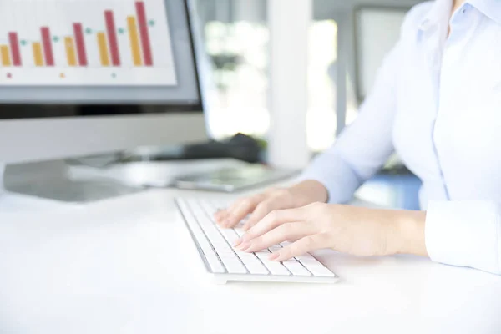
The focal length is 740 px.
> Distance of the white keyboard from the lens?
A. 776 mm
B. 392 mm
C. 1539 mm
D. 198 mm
A
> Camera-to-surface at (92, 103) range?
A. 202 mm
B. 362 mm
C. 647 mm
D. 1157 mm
D
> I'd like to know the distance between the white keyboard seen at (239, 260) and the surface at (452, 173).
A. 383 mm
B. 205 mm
A
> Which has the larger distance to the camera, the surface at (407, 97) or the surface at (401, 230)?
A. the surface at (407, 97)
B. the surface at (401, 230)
A
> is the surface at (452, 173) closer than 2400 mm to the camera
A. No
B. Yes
B
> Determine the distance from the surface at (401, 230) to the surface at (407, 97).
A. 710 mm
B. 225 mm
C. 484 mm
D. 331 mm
D
